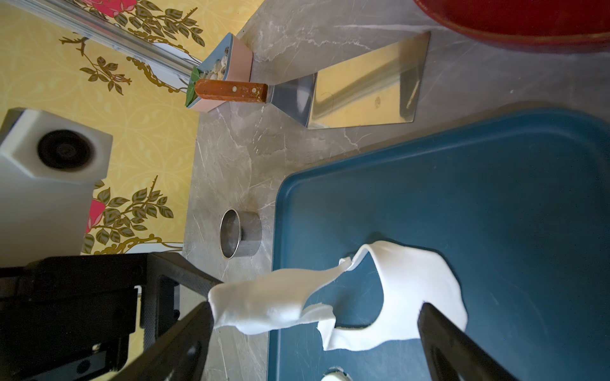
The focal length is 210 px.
Q: is the ragged white dough scrap @ (418,279) left of the jaws
Yes or no?
A: No
Q: How far must you still advance to be level with the ragged white dough scrap @ (418,279)?
A: ~4.6 centimetres
